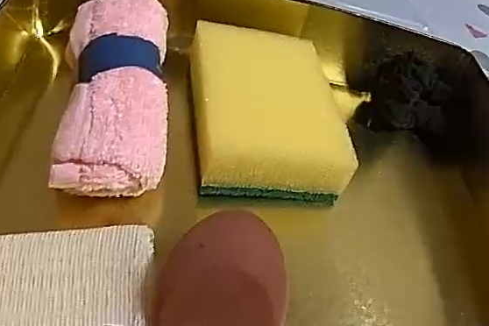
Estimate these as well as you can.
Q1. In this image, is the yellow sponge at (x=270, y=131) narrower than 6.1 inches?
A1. Yes.

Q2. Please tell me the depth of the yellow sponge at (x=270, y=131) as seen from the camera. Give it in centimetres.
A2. Approx. 24.2 centimetres.

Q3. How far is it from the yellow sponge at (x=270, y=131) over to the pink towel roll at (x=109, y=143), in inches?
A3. Approx. 2.9 inches.

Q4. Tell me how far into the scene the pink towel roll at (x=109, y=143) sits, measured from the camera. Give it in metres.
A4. Approx. 0.207 metres.

